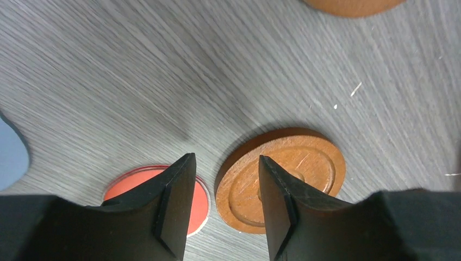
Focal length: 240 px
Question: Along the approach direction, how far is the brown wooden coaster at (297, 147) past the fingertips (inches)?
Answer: ~0.8 inches

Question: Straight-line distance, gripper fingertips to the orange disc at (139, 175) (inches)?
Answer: ~2.5 inches

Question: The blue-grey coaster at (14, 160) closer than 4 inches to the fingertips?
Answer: no

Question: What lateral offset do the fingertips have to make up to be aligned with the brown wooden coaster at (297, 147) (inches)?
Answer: right by 2.1 inches

